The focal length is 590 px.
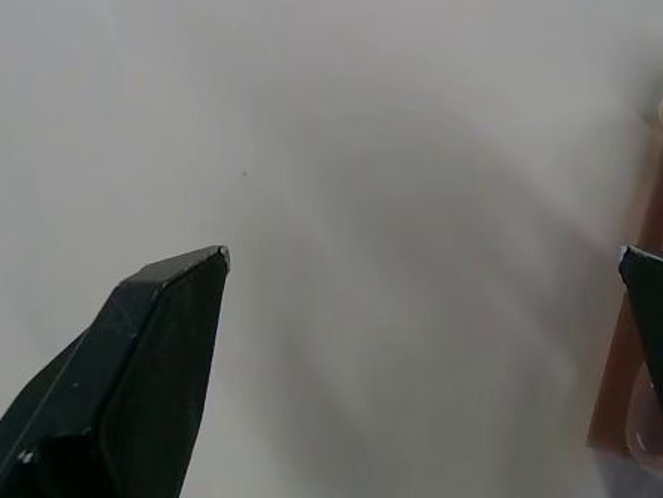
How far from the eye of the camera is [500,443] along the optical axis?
139 mm

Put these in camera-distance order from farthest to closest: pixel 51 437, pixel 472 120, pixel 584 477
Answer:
pixel 472 120
pixel 584 477
pixel 51 437

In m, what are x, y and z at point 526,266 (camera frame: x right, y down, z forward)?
(0.051, 0.005, 0.151)

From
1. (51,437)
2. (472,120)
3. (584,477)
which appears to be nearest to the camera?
(51,437)

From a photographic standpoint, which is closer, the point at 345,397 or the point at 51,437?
the point at 51,437

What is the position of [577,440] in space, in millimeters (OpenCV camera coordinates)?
(58, 46, 136)

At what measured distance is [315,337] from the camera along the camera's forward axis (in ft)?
0.512

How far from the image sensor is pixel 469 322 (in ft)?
0.493

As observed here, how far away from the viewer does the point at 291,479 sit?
143 millimetres

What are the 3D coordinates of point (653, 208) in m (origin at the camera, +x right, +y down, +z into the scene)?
(0.078, -0.010, 0.136)

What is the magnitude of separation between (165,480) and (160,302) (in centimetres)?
2.2

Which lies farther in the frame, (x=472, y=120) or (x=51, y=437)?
(x=472, y=120)

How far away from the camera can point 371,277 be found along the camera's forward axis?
0.160 metres

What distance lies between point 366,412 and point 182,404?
0.245 feet

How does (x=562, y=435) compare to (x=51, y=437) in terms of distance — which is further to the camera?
(x=562, y=435)

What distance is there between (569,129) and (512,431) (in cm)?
8.3

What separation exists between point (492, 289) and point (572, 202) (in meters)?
0.032

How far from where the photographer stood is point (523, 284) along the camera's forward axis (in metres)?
0.150

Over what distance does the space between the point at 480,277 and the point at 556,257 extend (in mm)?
21

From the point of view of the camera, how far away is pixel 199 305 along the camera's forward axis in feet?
0.293

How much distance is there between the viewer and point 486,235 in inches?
6.16

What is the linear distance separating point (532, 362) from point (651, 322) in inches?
2.29

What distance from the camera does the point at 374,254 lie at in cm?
16.2
